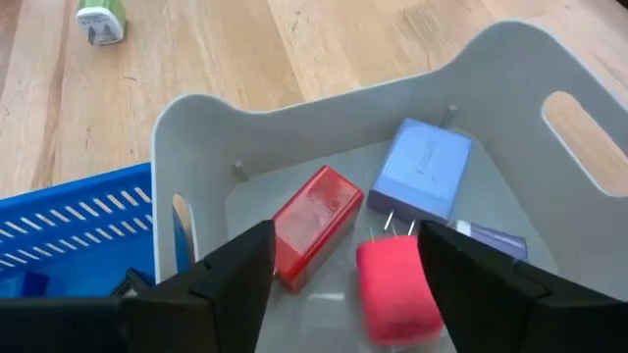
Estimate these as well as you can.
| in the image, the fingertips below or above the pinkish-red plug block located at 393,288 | above |
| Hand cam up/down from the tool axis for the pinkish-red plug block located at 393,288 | down |
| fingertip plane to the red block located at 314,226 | 35 mm |
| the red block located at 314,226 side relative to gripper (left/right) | left |
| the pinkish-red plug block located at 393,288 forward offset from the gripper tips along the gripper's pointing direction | 18 mm |
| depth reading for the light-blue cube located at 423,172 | 179 mm |
